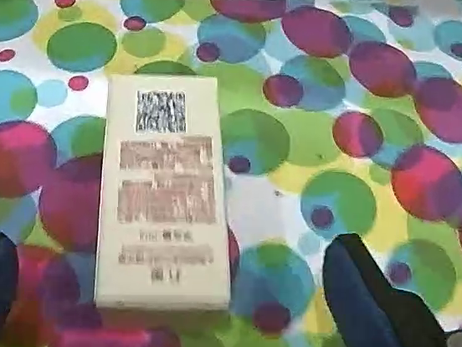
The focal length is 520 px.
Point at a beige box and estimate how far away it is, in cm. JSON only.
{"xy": [164, 226], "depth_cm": 10.8}
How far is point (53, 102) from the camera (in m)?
0.162
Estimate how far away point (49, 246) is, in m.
0.133
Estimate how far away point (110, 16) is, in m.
0.185
